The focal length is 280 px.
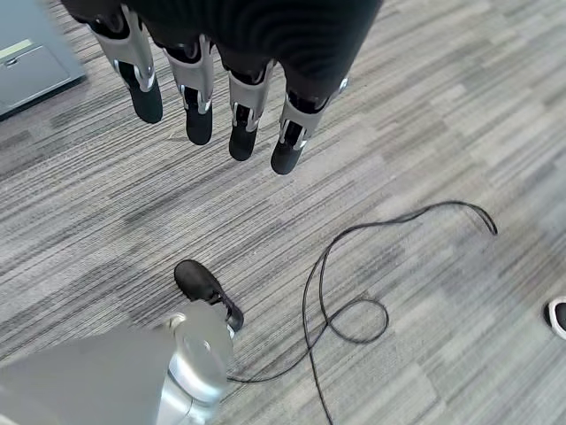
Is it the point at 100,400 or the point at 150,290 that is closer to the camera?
the point at 100,400

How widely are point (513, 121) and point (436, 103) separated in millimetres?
248

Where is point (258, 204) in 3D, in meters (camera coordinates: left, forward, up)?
(0.025, 0.672, 0.052)

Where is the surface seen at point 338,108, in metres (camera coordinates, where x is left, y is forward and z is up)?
(-0.186, 0.748, 0.317)

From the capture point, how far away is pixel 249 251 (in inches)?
25.54

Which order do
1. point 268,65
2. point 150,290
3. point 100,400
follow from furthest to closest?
point 150,290, point 100,400, point 268,65

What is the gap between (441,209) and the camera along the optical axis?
28.62 inches

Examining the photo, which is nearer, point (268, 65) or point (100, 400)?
point (268, 65)

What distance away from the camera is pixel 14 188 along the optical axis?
59.8 centimetres

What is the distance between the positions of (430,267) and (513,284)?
0.232 m

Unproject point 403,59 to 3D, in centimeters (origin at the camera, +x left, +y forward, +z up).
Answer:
(-39.0, 80.4, 48.2)

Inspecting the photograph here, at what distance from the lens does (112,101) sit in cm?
67.0

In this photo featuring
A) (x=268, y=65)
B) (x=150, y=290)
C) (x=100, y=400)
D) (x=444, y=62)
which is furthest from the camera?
(x=444, y=62)

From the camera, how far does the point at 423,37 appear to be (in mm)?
832

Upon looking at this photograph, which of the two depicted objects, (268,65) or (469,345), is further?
(469,345)

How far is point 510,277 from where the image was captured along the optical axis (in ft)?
2.344

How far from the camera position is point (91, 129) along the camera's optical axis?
2.137 feet

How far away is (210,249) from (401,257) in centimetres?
46.1

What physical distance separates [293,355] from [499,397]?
1.674ft

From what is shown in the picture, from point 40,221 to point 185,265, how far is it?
33.0cm

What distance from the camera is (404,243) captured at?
0.692 metres

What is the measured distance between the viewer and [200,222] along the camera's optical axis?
2.095ft

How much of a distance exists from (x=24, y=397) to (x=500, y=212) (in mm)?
976
